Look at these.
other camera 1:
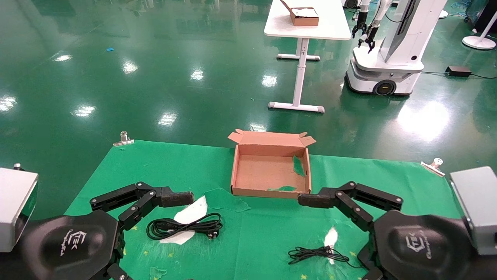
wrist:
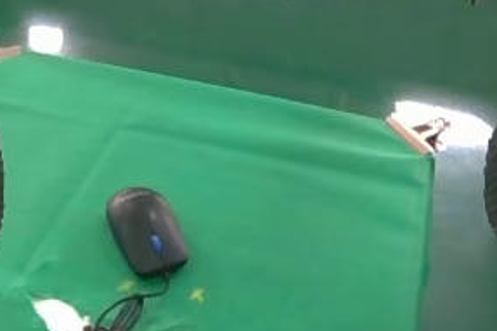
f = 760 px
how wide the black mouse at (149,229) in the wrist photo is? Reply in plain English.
I'd say 5.7 centimetres.

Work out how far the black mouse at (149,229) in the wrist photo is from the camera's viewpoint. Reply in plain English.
Its depth is about 67.0 centimetres.

